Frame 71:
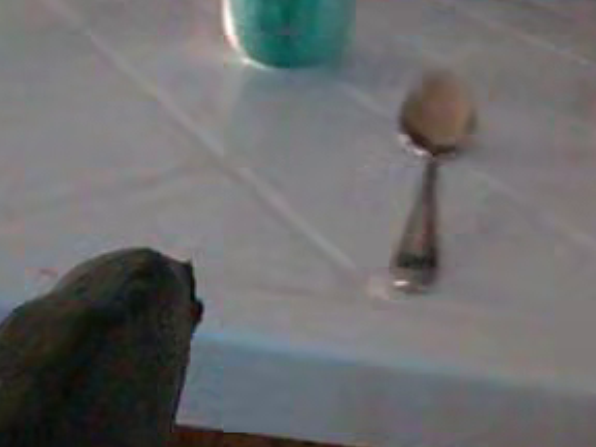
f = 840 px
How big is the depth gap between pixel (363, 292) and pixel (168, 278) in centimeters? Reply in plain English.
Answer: Close to 19.4 centimeters.
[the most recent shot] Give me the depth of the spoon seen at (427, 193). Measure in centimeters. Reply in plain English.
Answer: Looks like 36.7 centimeters.
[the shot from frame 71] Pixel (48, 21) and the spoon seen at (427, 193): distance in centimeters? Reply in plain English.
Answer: Straight line: 30.1 centimeters.
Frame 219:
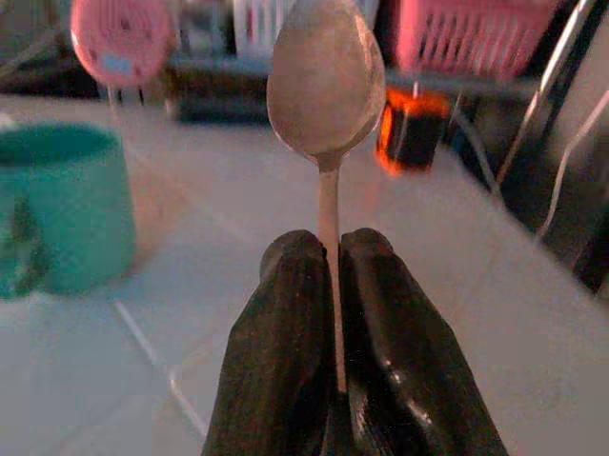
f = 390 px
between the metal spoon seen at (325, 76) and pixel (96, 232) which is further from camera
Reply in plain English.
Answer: Probably pixel (96, 232).
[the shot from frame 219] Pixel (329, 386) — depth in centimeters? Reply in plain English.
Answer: I'd estimate 6.3 centimeters.
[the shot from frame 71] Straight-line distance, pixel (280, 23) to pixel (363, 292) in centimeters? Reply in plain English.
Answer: roughly 23.6 centimeters
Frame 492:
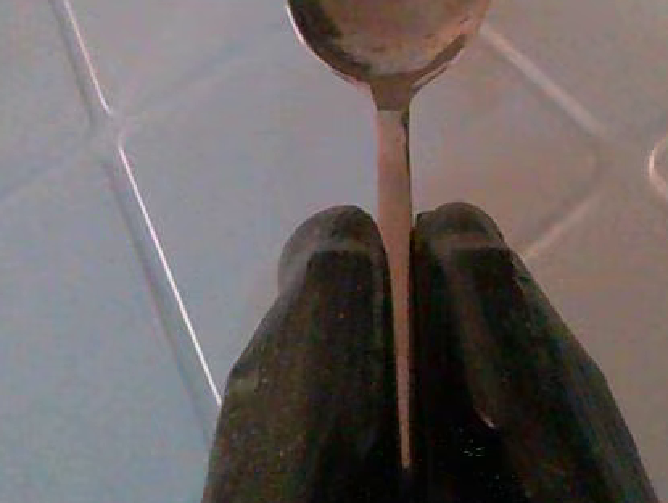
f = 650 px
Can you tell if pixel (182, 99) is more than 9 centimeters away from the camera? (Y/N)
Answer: Y
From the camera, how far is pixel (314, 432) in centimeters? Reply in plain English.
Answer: Approximately 5.9 centimeters.
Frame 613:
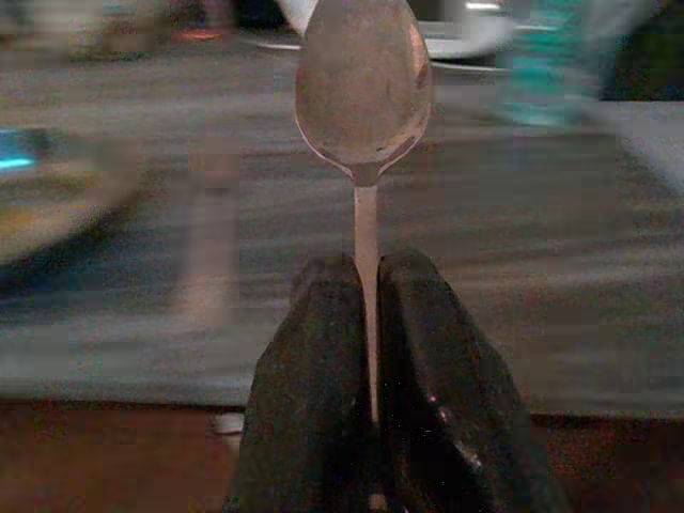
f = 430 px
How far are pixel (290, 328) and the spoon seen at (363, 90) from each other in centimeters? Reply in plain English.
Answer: I get 7.6 centimeters.
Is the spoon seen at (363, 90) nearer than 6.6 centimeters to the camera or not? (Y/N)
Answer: N
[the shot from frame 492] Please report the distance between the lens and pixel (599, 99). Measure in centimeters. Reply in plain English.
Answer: Its depth is about 14.9 centimeters.
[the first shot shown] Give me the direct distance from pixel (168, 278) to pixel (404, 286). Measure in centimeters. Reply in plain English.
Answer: roughly 20.6 centimeters
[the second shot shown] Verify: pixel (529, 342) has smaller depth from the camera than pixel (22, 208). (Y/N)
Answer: N
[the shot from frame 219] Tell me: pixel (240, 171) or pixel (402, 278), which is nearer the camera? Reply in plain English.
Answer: Pixel (402, 278), by the look of it.
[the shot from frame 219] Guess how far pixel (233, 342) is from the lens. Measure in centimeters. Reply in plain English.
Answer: It's about 6.4 centimeters away.
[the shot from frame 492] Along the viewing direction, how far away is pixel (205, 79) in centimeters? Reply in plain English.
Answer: About 18.1 centimeters from the camera.
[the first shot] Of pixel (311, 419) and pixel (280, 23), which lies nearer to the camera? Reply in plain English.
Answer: Pixel (311, 419) is nearer.
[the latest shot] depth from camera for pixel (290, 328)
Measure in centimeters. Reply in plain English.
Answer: Around 6.9 centimeters.
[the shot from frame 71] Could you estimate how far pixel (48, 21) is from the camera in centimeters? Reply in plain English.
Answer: Around 55.2 centimeters.
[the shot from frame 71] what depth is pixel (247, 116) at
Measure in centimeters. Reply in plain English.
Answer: That's 43.2 centimeters.
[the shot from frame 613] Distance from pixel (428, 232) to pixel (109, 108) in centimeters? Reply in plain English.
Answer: It comes to 31.8 centimeters.
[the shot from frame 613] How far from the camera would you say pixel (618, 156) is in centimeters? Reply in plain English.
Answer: Roughly 30.6 centimeters from the viewpoint.
